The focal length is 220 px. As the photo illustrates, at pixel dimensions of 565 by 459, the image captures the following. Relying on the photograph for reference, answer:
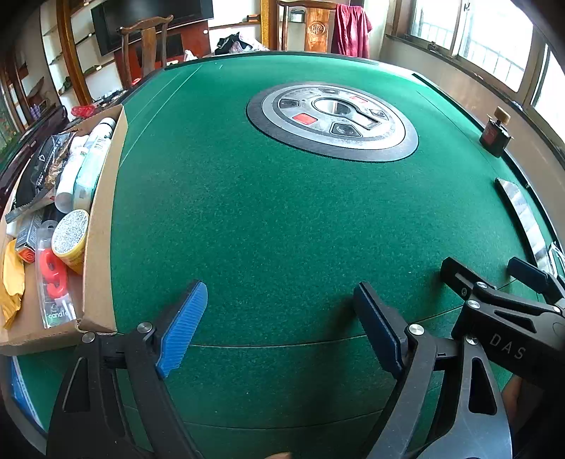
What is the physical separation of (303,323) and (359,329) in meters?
0.029

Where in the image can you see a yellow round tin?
(71, 234)

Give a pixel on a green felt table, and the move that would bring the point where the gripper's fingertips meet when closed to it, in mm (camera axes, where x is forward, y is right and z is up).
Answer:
(265,211), offset (3, -9, 47)

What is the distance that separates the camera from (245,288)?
0.355 ft

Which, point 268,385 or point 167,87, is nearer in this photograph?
point 268,385

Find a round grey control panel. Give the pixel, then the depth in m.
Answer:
(332, 119), 0.193 m

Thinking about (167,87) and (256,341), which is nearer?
(256,341)

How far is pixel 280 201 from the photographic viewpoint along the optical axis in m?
0.137

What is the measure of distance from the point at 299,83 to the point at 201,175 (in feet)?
0.658

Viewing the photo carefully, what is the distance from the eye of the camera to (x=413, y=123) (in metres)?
0.207

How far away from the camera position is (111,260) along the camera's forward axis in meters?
0.113

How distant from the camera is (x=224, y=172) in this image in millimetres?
151

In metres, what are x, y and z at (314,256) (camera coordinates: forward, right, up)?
(0.118, 0.019, -0.013)

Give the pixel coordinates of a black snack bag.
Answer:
(38,169)

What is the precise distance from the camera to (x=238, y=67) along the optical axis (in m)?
0.289

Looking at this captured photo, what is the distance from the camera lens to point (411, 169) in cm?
16.0

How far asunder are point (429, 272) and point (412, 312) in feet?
0.100

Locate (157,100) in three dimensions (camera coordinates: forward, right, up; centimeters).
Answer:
(23.4, -17.5, 18.8)

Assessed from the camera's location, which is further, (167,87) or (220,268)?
(167,87)

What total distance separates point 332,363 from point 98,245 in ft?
0.487

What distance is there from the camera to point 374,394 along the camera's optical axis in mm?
77

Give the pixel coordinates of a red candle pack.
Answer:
(53,278)

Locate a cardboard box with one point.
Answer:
(100, 226)
